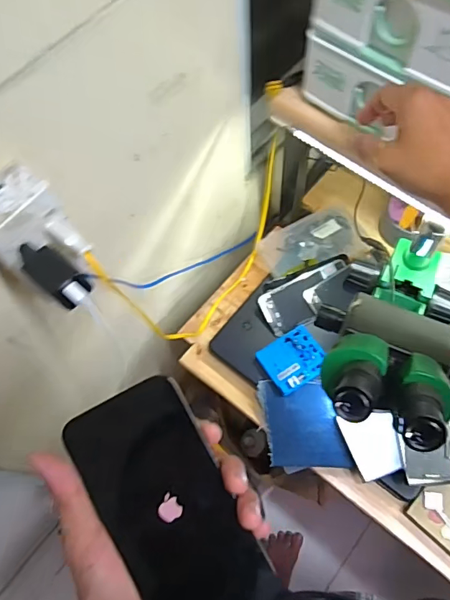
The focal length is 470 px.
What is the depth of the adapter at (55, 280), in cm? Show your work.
Opposite edges: (20, 246), (84, 299)
Actual size: about 7.2 cm
Apparent size = sqrt((84 - 20)^2 + (299 - 246)^2) = 83 px
Distance from the camera = focal length * actual size / apparent size = 470 * 7.2 / 83 = 40.8 cm
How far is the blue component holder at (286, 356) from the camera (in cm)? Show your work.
Opposite edges: (266, 378), (319, 344)
Actual size: about 9.9 cm
Apparent size = sqrt((319 - 266)^2 + (378 - 344)^2) = 63 px
Distance from the camera = focal length * actual size / apparent size = 470 * 9.9 / 63 = 73.9 cm
